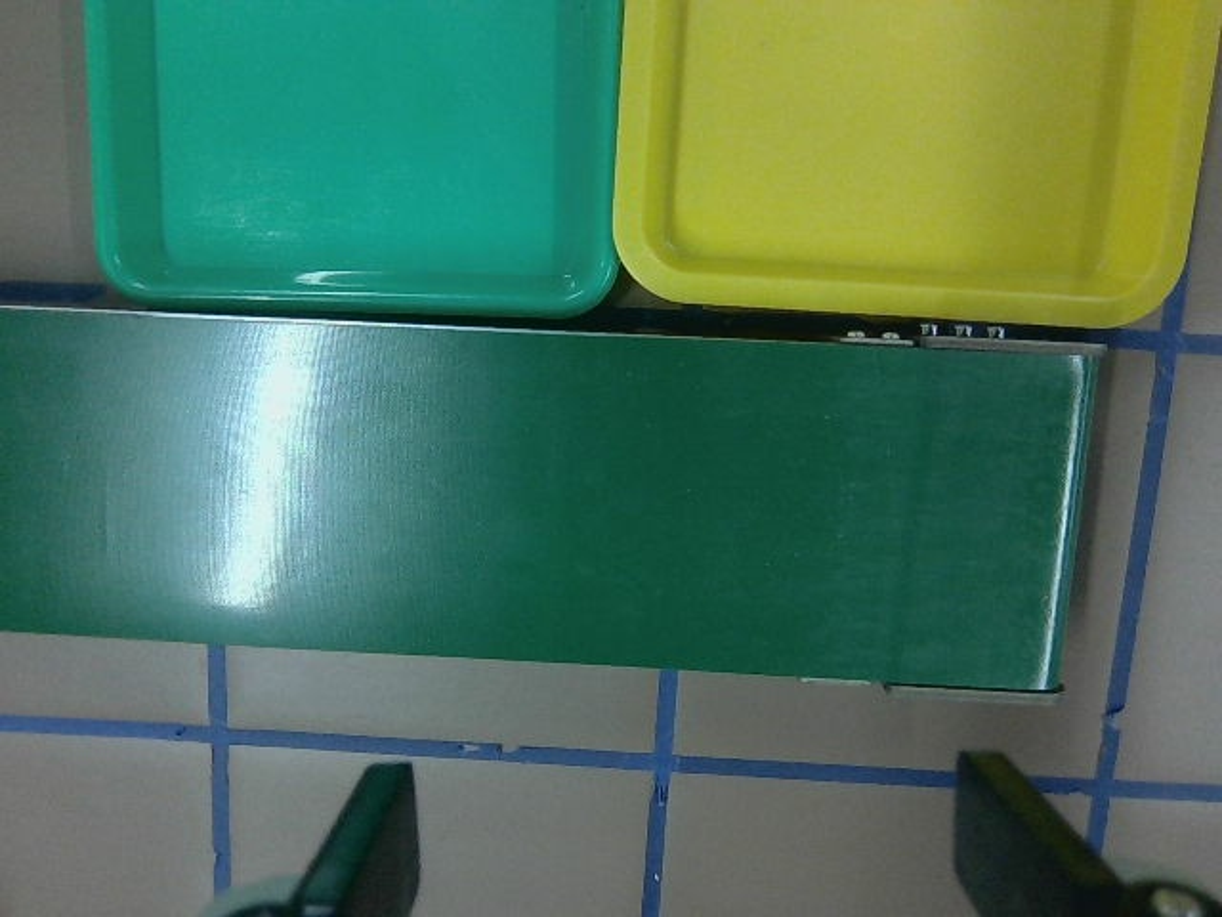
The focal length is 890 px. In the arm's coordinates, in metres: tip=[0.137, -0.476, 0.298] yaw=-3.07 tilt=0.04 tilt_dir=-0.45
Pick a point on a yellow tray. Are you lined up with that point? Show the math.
Yellow tray: pixel (986, 161)
Going straight down, the gripper lands at: (662, 540)
Gap right in the picture ≈ 0.160 m
Gap up in the picture ≈ 0.173 m
Picture right, in the arm's axes = (cos(yaw), sin(yaw)) = (cos(-3.07), sin(-3.07)) = (-0.997, -0.072)
Picture up, in the arm's axes = (-sin(yaw), cos(yaw)) = (0.072, -0.997)
Move = gap right * picture right + gap up * picture up = 0.160 * (-0.997, -0.072) + 0.173 * (0.072, -0.997) = (-0.147, -0.184) m
Goal = tip + move = (0.137, -0.476) + (-0.147, -0.184) = (-0.010, -0.660) m
Distance to move = sqrt((-0.147)^2 + (-0.184)^2) = 0.236 m
Lined up (within 0.02 m)? 0.236 >= 0.02, so no
